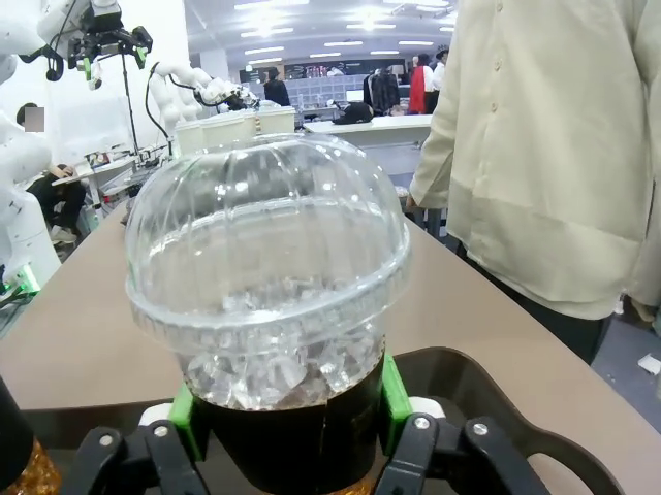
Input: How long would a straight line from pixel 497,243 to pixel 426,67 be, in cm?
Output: 562 centimeters
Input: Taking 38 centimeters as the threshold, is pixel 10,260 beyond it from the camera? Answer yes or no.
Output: yes
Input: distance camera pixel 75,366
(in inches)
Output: 12 inches
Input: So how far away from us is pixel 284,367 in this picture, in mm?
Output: 89 millimeters
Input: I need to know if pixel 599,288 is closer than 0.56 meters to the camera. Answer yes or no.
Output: yes
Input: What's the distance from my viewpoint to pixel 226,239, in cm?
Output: 9 centimeters
